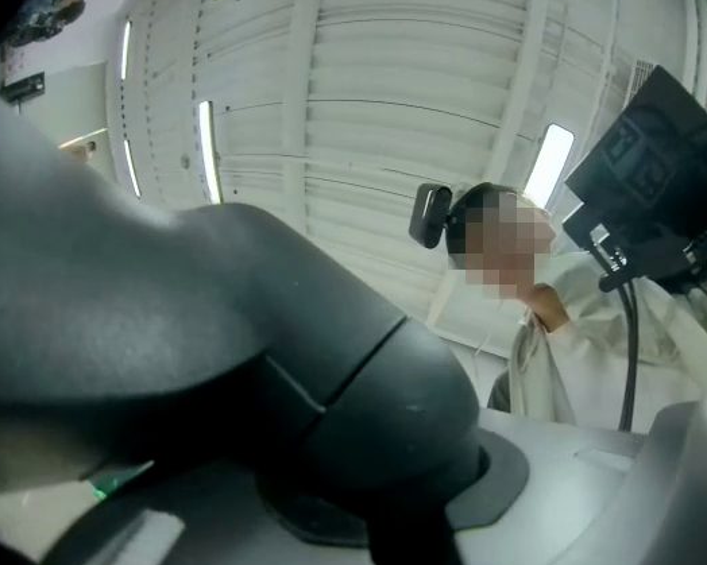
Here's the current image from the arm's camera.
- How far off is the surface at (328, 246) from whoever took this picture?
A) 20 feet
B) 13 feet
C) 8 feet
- C) 8 feet
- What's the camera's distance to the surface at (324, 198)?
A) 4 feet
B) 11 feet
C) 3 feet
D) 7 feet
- D) 7 feet
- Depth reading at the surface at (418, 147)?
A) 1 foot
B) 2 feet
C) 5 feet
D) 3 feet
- C) 5 feet
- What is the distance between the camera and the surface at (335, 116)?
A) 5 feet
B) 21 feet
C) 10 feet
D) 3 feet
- A) 5 feet
